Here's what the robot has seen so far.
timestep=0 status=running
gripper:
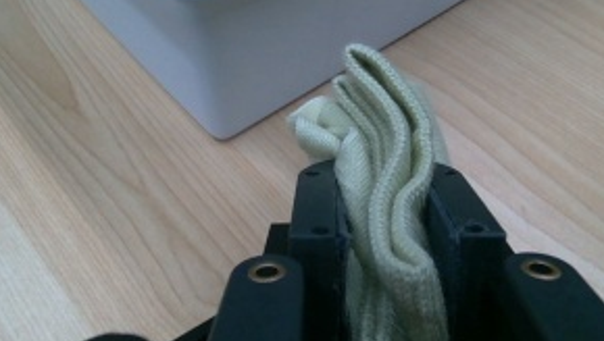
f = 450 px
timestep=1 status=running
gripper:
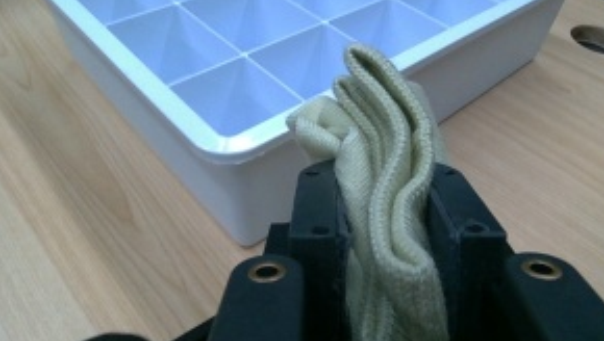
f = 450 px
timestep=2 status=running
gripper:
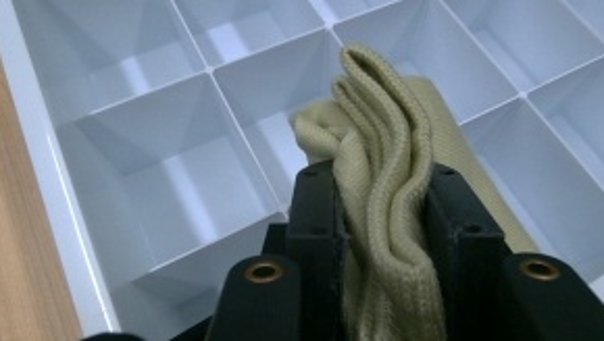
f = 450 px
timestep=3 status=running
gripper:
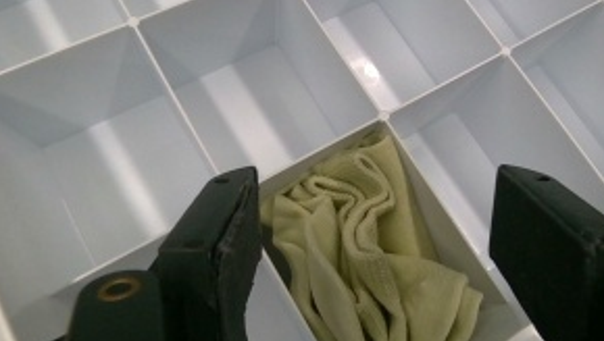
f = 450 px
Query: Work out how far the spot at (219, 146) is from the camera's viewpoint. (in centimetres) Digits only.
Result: 20.7
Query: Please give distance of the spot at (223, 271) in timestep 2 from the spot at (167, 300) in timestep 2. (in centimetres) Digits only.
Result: 2.5
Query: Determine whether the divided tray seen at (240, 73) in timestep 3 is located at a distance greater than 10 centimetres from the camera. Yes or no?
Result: Yes
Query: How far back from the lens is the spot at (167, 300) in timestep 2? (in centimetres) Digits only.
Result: 19.5
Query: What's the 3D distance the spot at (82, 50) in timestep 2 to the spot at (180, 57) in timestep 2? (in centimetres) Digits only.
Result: 5.1
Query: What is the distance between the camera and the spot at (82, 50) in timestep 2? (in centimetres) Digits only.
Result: 25.3
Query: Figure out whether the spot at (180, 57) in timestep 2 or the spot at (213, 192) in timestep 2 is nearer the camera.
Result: spot at (213, 192) in timestep 2
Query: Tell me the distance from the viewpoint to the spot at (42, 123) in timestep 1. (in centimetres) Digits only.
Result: 29.3
